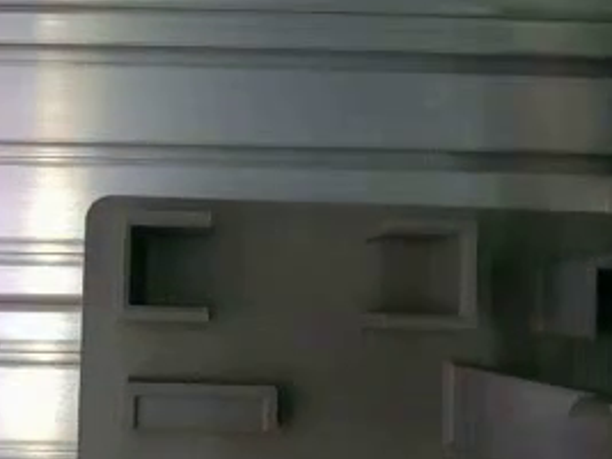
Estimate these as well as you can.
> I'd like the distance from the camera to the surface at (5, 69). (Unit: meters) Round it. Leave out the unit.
0.35
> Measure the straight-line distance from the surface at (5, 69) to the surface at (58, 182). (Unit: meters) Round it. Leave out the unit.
0.05
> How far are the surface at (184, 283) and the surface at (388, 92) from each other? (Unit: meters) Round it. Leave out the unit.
0.11
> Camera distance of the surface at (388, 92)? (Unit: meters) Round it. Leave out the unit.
0.37
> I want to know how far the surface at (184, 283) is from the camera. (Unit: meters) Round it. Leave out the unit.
0.35
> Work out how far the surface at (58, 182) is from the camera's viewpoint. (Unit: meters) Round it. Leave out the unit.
0.35
